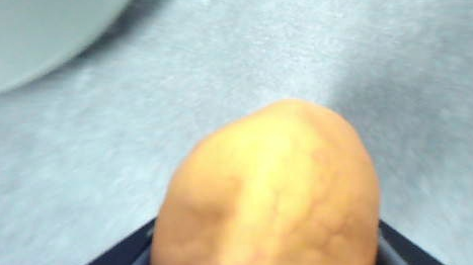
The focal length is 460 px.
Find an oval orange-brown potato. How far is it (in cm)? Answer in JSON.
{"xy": [264, 246], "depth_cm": 8.5}
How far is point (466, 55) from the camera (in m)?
0.22
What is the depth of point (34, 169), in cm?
25.5
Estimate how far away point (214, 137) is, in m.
0.11
